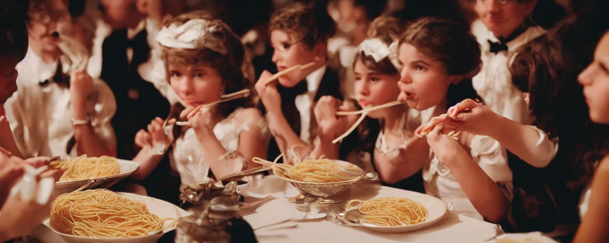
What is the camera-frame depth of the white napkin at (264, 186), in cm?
227.7
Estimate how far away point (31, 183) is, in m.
1.54
